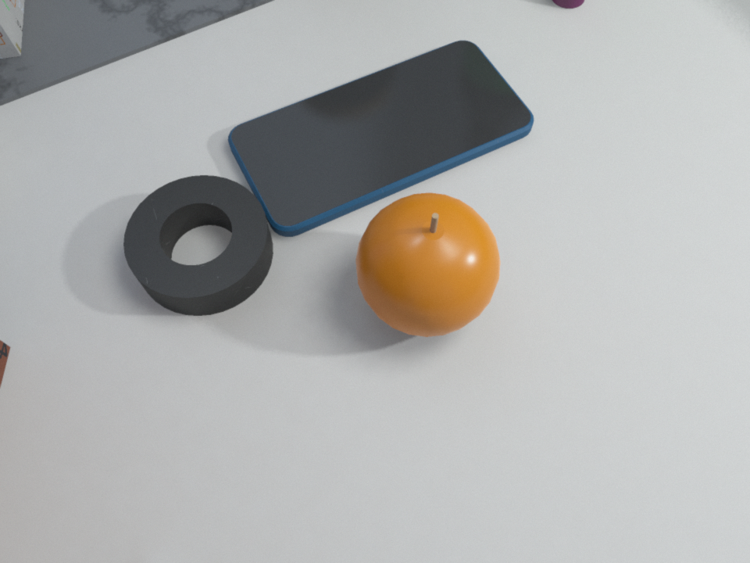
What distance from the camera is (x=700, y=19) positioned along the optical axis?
0.37 meters

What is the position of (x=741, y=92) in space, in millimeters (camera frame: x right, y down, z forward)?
(199, -102, 343)

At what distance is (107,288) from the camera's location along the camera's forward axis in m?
0.29

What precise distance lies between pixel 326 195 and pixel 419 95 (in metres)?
0.08

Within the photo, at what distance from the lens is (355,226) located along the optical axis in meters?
0.30

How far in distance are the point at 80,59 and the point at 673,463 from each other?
1.168 ft

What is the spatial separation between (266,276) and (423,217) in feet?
0.29

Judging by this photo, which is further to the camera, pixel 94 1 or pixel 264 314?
pixel 94 1

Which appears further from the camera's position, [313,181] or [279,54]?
[279,54]

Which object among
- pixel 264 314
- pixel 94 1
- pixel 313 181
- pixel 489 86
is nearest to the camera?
pixel 264 314

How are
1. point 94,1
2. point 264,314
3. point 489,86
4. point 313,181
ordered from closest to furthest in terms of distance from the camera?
point 264,314 → point 313,181 → point 489,86 → point 94,1

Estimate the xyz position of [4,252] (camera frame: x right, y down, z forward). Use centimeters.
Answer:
(-17.4, -1.3, 29.7)

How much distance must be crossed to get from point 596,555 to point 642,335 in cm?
9.6

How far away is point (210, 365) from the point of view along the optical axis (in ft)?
0.89

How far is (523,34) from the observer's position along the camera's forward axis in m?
0.36

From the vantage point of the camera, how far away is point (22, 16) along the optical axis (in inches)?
14.19

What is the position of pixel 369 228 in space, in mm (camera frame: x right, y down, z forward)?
(-2, -21, 254)

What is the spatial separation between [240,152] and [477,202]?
0.394ft

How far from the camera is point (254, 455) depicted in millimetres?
255

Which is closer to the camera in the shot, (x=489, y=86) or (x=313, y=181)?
(x=313, y=181)

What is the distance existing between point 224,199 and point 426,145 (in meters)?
0.10

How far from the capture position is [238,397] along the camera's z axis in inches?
10.47

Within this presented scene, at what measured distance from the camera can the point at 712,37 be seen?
36.2 centimetres
